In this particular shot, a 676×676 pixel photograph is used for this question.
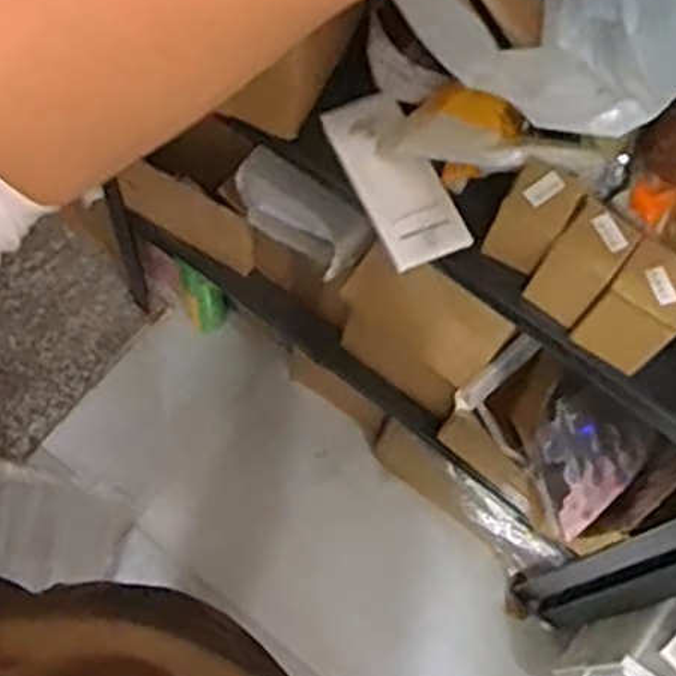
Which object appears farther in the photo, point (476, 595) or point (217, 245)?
point (476, 595)

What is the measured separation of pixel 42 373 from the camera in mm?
1573

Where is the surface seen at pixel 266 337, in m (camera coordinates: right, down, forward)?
(-0.120, -0.001, 1.575)

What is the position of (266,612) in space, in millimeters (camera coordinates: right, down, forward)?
(-115, 443, 1502)

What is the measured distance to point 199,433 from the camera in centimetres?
156.2

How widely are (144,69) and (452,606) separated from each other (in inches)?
53.06

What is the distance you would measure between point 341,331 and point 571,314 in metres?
0.496

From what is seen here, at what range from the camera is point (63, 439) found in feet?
5.079

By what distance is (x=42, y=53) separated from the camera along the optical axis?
0.274 m

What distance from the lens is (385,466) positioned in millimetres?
1504

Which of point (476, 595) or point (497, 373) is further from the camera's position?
point (476, 595)

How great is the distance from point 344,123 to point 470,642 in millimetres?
968

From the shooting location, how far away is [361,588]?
152.3 cm

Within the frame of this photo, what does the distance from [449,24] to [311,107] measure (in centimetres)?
19.4

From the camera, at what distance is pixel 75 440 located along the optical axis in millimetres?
1551

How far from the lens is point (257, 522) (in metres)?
1.525

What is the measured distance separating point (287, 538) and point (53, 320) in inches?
21.51

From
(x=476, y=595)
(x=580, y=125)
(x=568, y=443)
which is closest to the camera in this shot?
(x=580, y=125)

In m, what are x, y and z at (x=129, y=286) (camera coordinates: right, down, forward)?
(-0.361, -0.090, 1.626)

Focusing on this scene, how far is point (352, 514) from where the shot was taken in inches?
59.54

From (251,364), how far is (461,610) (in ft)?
1.731

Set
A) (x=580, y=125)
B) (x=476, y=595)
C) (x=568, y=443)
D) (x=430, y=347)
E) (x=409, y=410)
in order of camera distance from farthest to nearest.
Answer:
(x=476, y=595) > (x=409, y=410) > (x=430, y=347) > (x=568, y=443) > (x=580, y=125)
